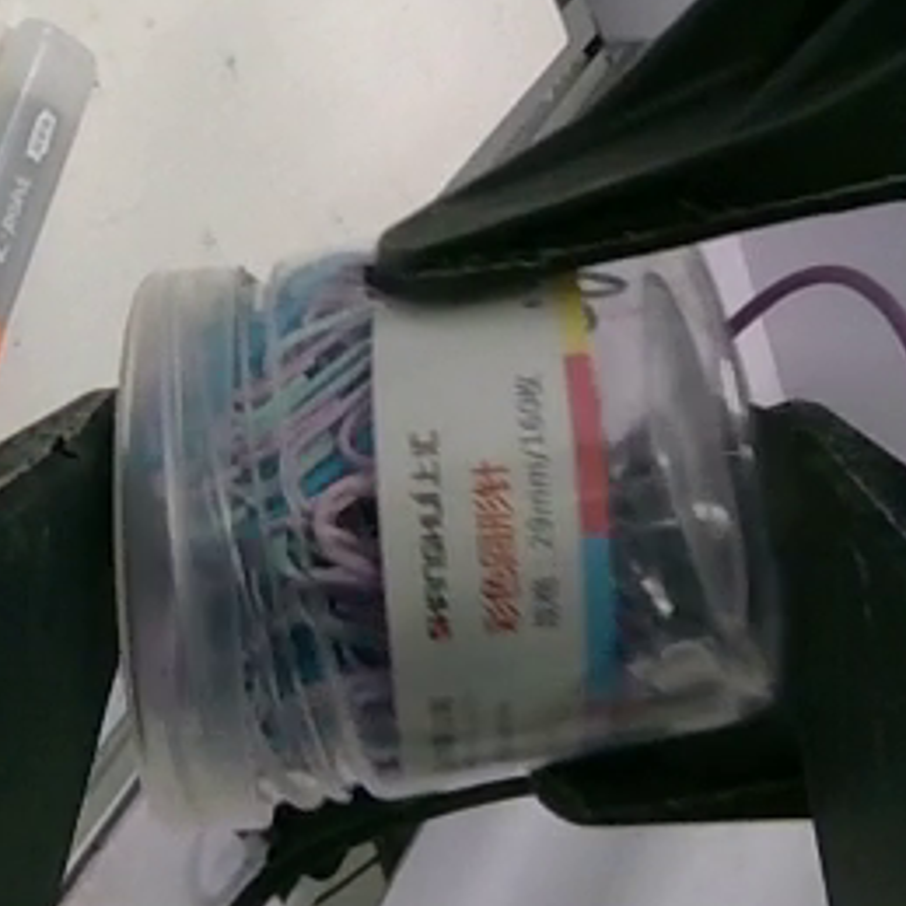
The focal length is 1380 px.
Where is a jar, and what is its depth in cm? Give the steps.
Location: (442, 547)
Edges: (120, 561), (752, 484)
Size in pixels = sqrt((752 - 120)^2 + (561 - 484)^2) = 637 px
Real size ≈ 5.9 cm
Depth = focal length * real size / size in pixels = 1380 * 5.9 / 637 = 12.8 cm
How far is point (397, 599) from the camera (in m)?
0.122
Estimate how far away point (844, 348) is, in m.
0.713
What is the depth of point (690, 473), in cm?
12.8
